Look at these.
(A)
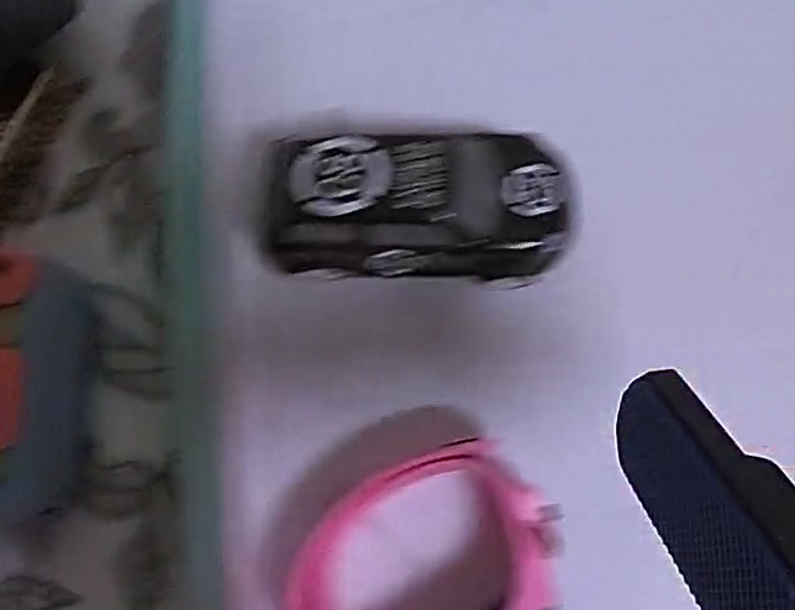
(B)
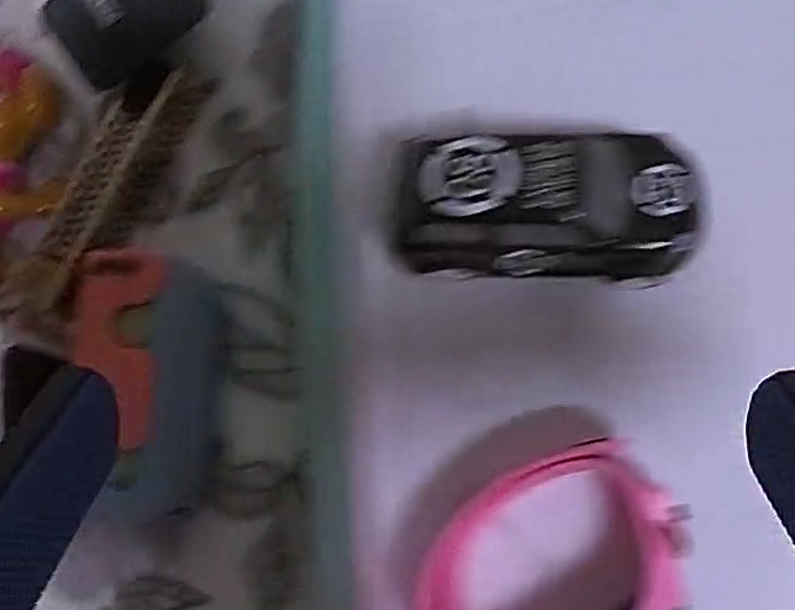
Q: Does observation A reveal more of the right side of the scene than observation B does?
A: yes
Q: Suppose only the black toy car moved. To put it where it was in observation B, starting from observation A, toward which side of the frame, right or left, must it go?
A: right
